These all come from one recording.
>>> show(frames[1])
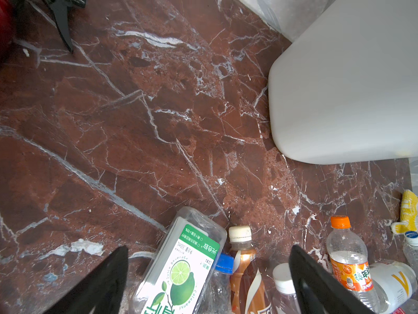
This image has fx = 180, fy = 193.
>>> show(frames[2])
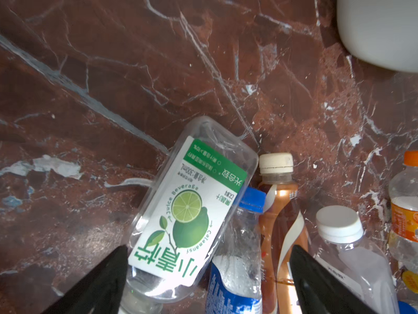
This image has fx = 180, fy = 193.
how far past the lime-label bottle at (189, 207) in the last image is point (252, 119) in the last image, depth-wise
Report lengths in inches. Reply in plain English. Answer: Around 2.3 in deeper.
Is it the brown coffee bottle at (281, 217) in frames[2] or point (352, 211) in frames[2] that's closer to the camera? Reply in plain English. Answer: The brown coffee bottle at (281, 217) in frames[2] is closer.
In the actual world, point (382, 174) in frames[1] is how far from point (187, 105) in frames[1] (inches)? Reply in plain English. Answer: Straight line: 24.1 in.
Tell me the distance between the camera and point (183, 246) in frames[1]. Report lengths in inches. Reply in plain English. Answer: Around 7.8 in.
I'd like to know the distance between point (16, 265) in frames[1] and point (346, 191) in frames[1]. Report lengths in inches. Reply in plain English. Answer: 22.9 in or so.
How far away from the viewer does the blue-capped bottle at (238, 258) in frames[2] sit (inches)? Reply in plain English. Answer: Roughly 5.6 in from the viewpoint.
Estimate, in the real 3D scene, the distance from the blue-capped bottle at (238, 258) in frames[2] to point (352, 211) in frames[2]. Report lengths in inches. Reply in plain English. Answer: My estimate is 5.5 in.
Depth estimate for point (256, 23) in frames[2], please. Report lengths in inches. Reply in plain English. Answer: 7.2 in, roughly.
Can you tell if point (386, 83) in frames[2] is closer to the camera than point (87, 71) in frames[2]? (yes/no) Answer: No
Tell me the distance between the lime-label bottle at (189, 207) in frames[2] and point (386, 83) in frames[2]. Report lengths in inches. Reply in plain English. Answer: About 12.8 in.
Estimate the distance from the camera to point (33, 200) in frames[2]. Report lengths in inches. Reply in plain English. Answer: It's about 5.2 in away.
